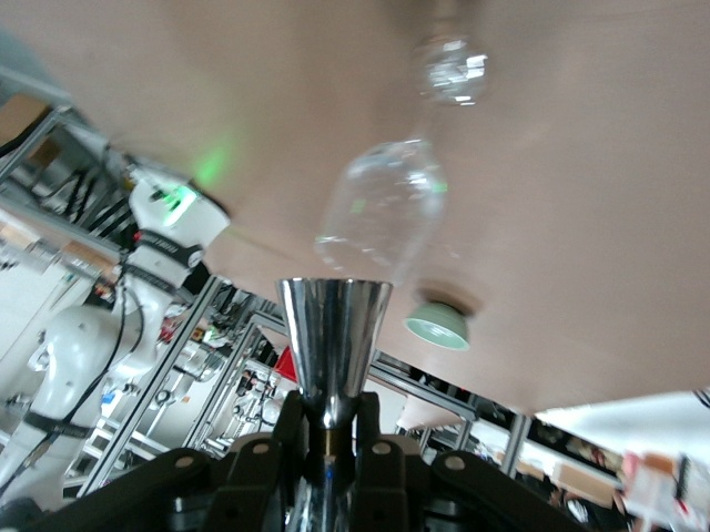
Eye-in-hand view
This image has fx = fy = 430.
Depth of the green bowl at <437, 327> from the viewer? No need to be exact. Reply in plain English.
Answer: 83 centimeters from the camera.
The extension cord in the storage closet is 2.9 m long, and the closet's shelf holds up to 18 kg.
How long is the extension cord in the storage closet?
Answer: 2.9 m
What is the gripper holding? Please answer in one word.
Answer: Jigger
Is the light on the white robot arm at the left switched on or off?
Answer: The light is on and glowing green.
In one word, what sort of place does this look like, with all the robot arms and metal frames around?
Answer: Lab
